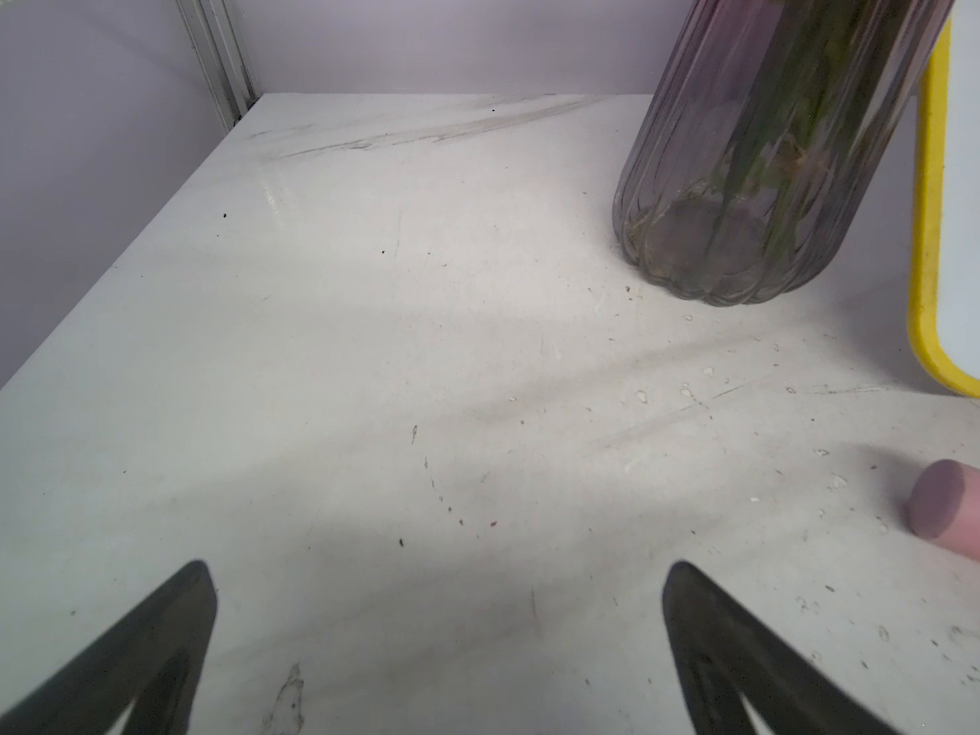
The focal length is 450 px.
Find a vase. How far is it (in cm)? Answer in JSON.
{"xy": [746, 219], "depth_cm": 19.6}
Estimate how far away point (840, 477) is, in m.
0.164
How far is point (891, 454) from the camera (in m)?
0.168
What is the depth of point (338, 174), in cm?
32.7
